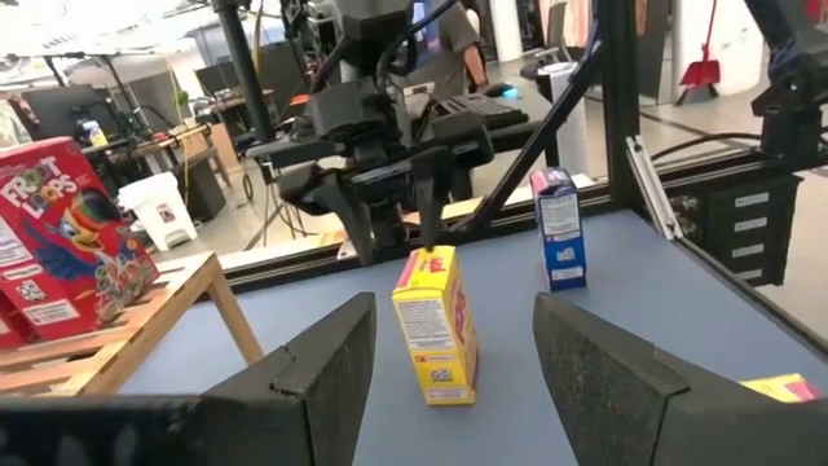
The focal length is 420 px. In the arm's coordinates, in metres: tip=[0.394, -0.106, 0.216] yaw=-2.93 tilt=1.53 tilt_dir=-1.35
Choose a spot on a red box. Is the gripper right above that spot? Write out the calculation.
Red box: pixel (75, 267)
Going straight down, the gripper lands: below the picture
Error right in the picture ≈ -0.244 m
Error up in the picture ≈ 0.150 m
Picture right, in the arm's axes = (cos(yaw), sin(yaw)) = (cos(-2.93), sin(-2.93)) = (-0.978, -0.210)
Picture up, in the arm's axes = (-sin(yaw), cos(yaw)) = (0.210, -0.978)
Move = error right × picture right + error up × picture up = -0.244 × (-0.978, -0.210) + 0.150 × (0.210, -0.978) = (0.270, -0.095) m
Goal = tip + move = (0.394, -0.106) + (0.270, -0.095) = (0.664, -0.201) m
Distance to move = √(0.270² + (-0.095)²) = 0.286 m
Lined up (within 0.02 m)? 0.286 ≥ 0.02, so no
